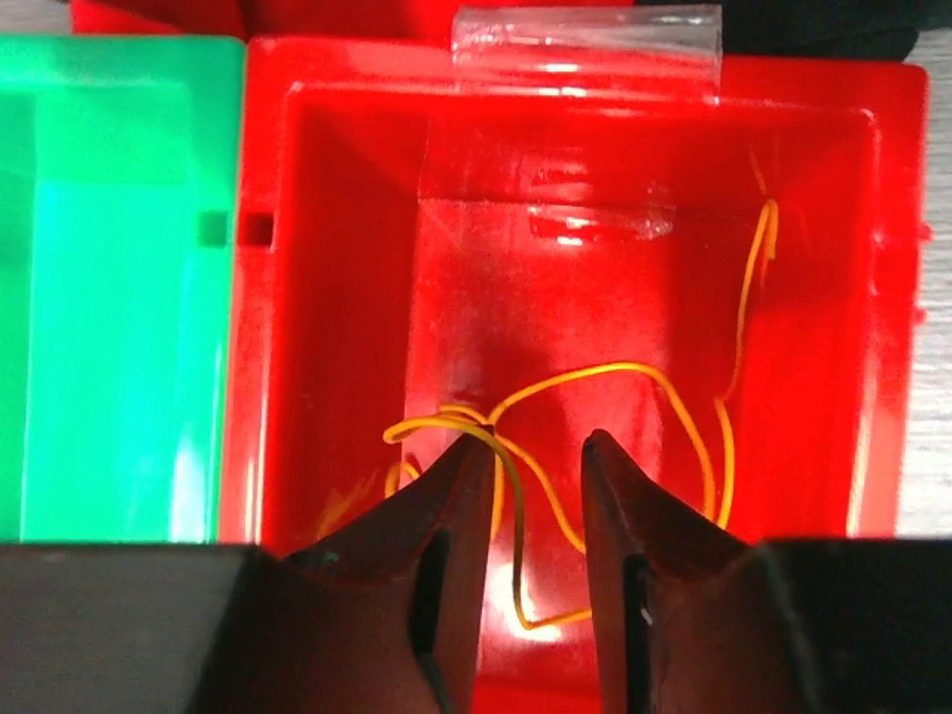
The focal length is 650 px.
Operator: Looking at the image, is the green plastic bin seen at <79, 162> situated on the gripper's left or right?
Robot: Left.
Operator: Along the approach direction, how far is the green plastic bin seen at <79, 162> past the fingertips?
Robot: 7.2 cm.
